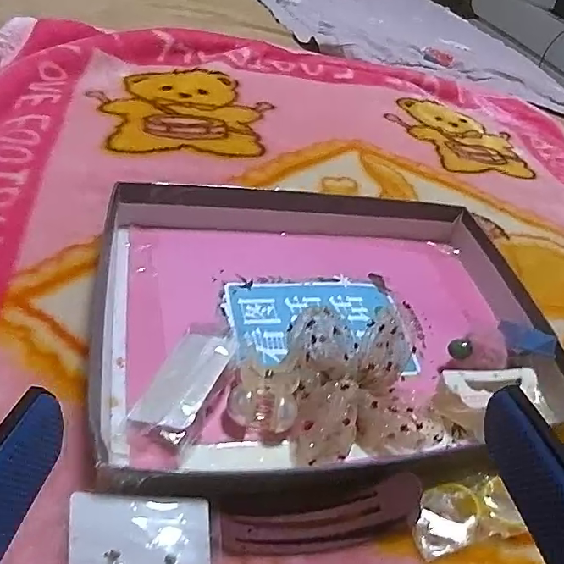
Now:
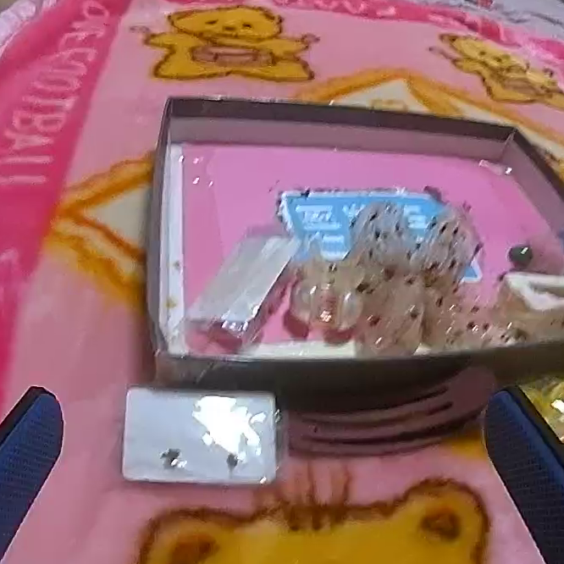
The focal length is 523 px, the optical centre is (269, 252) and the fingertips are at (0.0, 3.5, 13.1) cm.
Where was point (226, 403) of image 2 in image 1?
[162, 510]
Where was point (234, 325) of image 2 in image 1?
[171, 432]
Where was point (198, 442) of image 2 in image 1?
[137, 544]
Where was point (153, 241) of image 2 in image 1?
[97, 336]
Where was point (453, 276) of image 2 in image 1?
[389, 377]
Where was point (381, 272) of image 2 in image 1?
[317, 376]
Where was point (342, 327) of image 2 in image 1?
[278, 430]
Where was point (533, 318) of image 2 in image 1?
[469, 414]
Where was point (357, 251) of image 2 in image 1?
[294, 357]
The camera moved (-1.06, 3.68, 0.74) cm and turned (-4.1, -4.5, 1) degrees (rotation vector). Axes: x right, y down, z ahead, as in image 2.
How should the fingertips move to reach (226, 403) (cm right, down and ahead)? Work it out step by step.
Match in image 1: (162, 510)
Lens distortion: too large to triangulate
Depth by eye: about 21.7 cm
Right of the camera: about -1.8 cm
Down from the camera: about 6.5 cm
Offset = (right, down, depth) - fingertips = (-1.8, 6.5, 21.7) - (0.0, 3.5, 13.1) = (-1.8, 3.0, 8.6) cm
Between the fingers? no
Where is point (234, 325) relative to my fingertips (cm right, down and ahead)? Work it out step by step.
Match in image 1: (171, 432)
Lens distortion: too large to triangulate
Depth by eye: about 25.1 cm
Right of the camera = (x - centre x) * depth / focal length = (234 - 269) * 25.1 / 523 = -1.7 cm
Down from the camera = (y - centre y) * depth / focal length = (325 - 252) * 25.1 / 523 = 3.5 cm
Offset = (right, down, depth) - fingertips = (-1.7, 3.5, 25.1) - (0.0, 3.5, 13.1) = (-1.7, 0.0, 12.0) cm
Between the fingers? no
